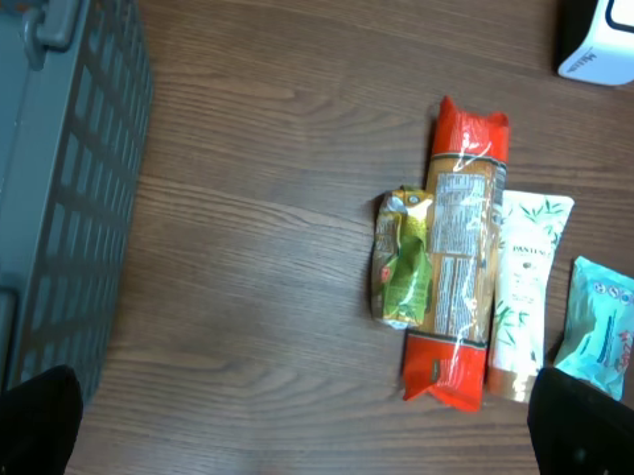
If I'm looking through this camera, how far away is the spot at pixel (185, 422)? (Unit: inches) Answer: 15.9 inches
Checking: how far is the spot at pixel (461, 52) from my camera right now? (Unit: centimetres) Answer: 48.7 centimetres
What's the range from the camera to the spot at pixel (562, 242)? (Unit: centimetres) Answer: 48.0 centimetres
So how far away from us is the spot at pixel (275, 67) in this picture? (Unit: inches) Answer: 17.9 inches
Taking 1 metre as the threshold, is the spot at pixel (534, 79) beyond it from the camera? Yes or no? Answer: no
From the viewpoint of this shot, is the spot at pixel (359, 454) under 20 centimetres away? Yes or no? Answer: no
